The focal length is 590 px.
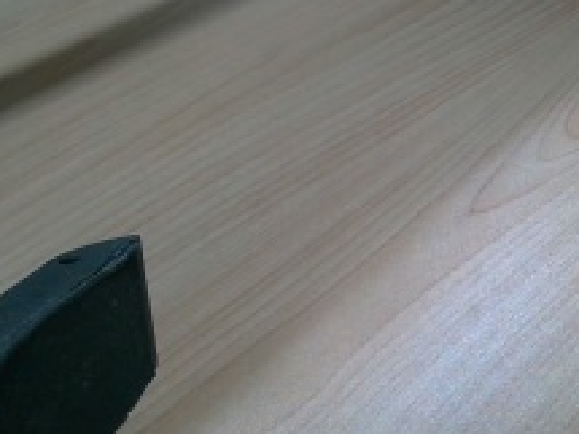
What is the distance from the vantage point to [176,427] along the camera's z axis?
138 millimetres

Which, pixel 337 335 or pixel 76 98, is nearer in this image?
pixel 337 335

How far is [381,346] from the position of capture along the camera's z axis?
13.9cm

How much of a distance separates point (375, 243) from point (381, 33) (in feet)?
0.406

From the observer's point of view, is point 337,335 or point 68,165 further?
point 68,165

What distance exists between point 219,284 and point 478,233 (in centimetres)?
7.3

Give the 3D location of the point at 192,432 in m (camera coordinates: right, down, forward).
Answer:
(-0.021, 0.049, 0.136)

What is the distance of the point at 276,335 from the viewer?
150 millimetres

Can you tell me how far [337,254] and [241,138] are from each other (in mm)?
71

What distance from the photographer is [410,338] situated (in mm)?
139

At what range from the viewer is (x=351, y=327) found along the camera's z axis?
146 mm

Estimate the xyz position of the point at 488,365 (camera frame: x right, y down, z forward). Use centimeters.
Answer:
(4.6, 3.4, 12.8)

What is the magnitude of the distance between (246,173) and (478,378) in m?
0.105

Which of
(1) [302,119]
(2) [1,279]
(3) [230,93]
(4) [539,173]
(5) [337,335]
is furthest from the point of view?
(3) [230,93]

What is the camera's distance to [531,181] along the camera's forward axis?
166 mm

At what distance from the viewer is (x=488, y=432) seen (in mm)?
117

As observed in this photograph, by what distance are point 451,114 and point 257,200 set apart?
0.240 feet

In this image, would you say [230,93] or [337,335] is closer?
[337,335]

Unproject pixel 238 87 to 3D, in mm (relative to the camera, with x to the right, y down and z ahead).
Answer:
(-20, -52, 243)

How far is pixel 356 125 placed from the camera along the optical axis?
8.11 inches

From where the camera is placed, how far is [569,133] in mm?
177

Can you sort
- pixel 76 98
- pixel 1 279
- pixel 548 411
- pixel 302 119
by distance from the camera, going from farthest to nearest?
pixel 76 98, pixel 302 119, pixel 1 279, pixel 548 411

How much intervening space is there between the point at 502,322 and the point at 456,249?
26 mm
